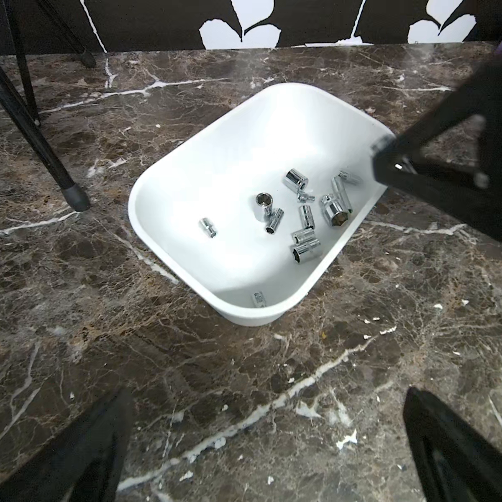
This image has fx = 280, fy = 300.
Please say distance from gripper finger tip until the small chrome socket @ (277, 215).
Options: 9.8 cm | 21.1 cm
21.1 cm
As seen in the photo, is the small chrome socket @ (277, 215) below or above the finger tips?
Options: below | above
above
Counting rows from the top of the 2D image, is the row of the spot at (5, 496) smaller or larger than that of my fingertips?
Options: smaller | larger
larger
